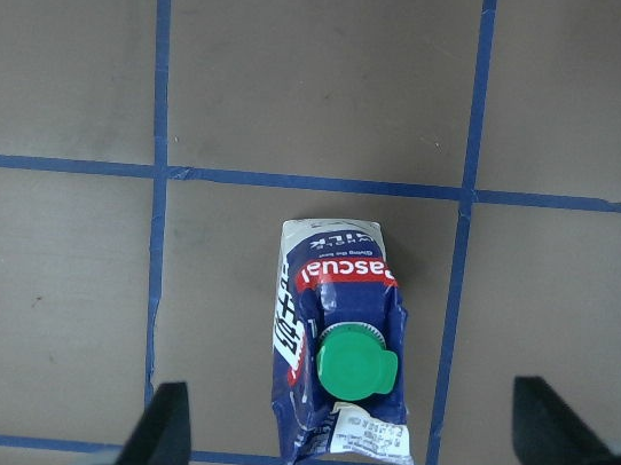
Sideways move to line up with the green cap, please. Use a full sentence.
The lateral shift required before the jaws line up with the green cap is 0.8cm right.
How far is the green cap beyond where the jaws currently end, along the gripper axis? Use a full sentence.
The approach-axis offset between the TCP and the green cap is 6.8cm.
